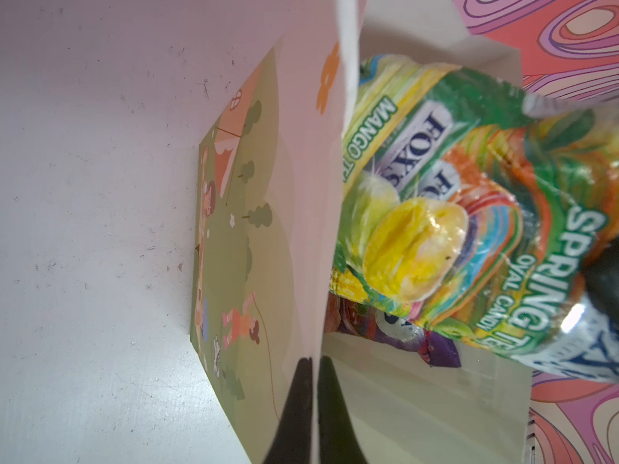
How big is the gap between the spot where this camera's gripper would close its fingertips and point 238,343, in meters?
0.065

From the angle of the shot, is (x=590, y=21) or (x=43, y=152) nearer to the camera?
(x=43, y=152)

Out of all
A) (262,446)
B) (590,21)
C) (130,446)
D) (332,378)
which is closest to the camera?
(332,378)

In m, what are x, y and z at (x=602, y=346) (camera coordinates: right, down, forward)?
(0.108, 0.039, 0.096)

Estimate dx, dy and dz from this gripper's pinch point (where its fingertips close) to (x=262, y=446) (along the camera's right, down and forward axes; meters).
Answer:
(-0.020, 0.041, 0.024)

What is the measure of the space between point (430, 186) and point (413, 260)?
0.028 meters

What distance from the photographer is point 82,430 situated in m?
0.252

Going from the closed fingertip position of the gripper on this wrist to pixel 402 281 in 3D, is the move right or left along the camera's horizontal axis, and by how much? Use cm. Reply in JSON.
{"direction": "right", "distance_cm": 4.0}

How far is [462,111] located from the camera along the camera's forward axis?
0.079m

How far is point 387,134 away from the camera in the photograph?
9.2 cm

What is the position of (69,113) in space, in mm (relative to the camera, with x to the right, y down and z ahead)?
(-234, -108, 251)

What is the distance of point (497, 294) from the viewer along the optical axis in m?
0.103

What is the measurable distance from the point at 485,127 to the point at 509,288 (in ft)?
0.191

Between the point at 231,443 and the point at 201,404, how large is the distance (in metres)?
0.063

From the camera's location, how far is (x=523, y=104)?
8.3 cm

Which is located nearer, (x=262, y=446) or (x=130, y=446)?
(x=262, y=446)

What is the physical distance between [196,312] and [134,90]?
231 millimetres

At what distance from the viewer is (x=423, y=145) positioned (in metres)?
0.093

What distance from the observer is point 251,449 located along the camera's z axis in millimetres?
131

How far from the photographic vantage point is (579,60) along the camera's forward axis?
536mm

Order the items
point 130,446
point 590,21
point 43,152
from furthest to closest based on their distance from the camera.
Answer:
point 590,21 → point 130,446 → point 43,152

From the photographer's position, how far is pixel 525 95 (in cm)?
8.5

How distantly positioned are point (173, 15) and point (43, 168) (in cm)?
20.9

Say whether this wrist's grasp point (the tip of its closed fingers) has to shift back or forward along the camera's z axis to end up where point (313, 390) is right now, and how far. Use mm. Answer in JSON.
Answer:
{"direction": "back", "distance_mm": 17}

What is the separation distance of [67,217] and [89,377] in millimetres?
148

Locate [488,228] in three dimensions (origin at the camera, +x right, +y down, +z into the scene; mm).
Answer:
(66, -1, 96)

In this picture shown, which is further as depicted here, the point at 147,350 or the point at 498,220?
the point at 147,350
